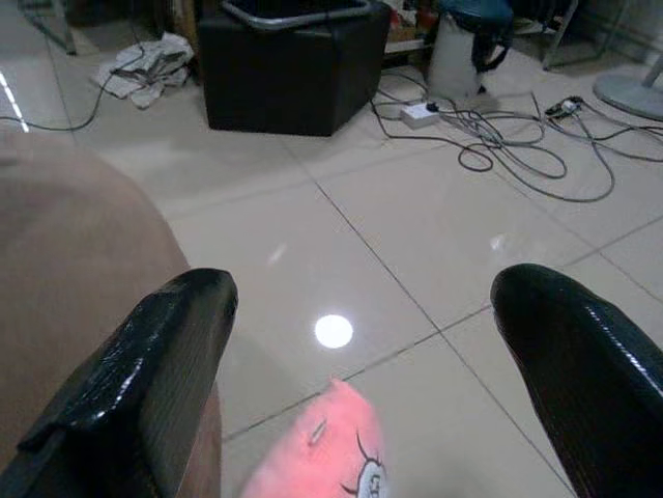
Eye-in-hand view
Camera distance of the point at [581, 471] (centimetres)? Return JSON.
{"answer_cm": 7.4}
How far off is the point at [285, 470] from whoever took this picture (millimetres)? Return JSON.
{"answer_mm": 372}
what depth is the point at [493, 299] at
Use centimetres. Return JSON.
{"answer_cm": 10.6}
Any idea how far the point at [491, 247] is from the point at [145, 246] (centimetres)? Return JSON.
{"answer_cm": 86.3}
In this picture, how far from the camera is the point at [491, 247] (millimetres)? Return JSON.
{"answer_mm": 1080}
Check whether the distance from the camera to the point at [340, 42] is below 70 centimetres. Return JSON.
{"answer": false}
